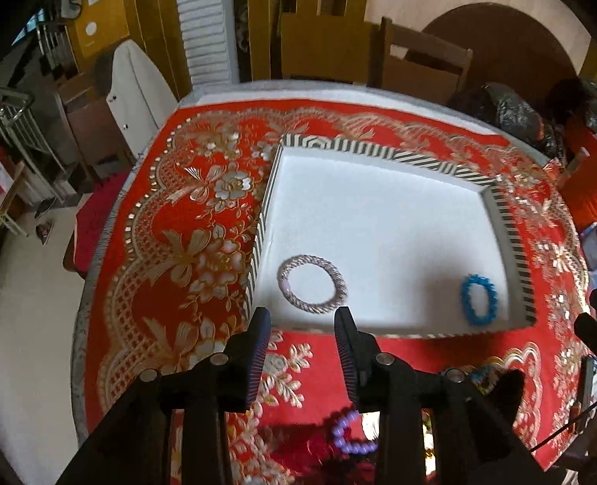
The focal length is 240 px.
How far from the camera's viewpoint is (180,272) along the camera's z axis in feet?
0.740

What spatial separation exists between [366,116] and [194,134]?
0.979 ft

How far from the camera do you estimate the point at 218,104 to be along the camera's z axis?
15.41 inches

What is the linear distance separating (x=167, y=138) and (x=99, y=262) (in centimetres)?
23.1

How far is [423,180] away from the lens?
29.8 cm

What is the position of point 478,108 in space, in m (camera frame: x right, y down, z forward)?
(0.643, -0.495, 0.580)

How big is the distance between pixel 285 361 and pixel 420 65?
0.961 m

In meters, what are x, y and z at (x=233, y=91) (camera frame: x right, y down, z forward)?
(-0.137, -0.319, 0.419)

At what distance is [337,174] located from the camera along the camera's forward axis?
0.292 m

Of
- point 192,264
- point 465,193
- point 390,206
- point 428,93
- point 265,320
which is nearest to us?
point 265,320

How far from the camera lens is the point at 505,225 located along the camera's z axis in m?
0.247

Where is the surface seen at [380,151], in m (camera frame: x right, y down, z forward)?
(0.105, -0.119, 0.282)

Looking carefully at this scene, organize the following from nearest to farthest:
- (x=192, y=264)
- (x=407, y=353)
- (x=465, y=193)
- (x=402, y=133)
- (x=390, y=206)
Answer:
(x=407, y=353) < (x=192, y=264) < (x=390, y=206) < (x=465, y=193) < (x=402, y=133)

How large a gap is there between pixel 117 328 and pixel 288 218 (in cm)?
22.7

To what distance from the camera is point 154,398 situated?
0.054m

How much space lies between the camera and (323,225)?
0.254m

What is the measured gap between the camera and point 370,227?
0.837ft

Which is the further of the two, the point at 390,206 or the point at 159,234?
the point at 390,206

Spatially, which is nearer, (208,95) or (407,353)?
(407,353)

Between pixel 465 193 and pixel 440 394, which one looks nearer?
pixel 440 394

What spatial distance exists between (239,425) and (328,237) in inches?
7.97

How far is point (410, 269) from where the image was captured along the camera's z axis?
232mm

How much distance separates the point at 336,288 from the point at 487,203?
0.944 ft
